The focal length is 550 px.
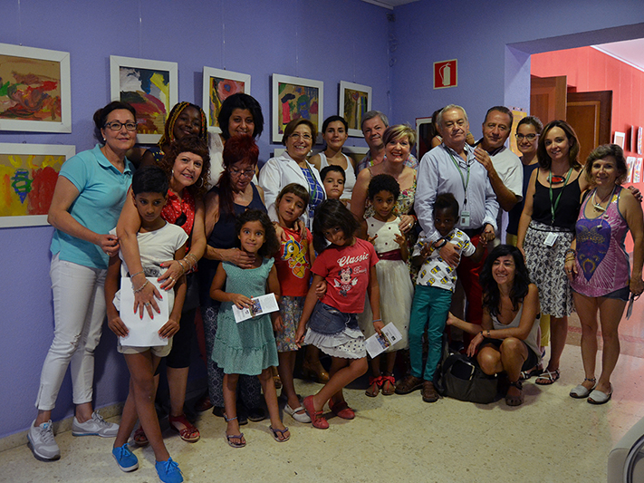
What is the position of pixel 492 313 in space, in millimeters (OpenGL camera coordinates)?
(1128, -474, -3673)

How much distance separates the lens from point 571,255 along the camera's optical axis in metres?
3.68

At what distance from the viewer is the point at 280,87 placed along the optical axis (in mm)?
4309

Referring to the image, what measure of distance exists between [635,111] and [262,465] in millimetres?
10585

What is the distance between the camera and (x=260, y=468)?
2.81 meters

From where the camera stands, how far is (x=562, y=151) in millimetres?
3774

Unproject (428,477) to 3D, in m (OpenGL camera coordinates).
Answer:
(0.53, -1.17, -2.73)

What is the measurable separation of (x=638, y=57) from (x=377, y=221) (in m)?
8.61

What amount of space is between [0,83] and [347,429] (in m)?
2.70

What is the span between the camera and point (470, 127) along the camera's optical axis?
16.6 ft

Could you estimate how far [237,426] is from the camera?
10.0 feet

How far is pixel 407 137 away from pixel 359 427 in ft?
6.16

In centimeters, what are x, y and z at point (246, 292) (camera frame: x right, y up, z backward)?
(-41, -28, -300)

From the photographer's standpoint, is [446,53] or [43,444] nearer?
[43,444]

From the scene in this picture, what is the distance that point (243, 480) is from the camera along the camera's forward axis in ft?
8.80

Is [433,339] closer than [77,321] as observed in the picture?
No

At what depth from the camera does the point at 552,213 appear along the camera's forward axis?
3810mm

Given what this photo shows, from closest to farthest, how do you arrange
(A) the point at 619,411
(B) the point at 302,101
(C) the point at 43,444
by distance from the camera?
(C) the point at 43,444
(A) the point at 619,411
(B) the point at 302,101

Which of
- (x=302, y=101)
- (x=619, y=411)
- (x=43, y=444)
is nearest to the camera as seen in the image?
(x=43, y=444)

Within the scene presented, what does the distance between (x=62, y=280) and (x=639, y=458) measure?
271cm

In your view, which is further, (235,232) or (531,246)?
(531,246)

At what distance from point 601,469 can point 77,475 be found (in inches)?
104

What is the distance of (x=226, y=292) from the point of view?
3008 mm
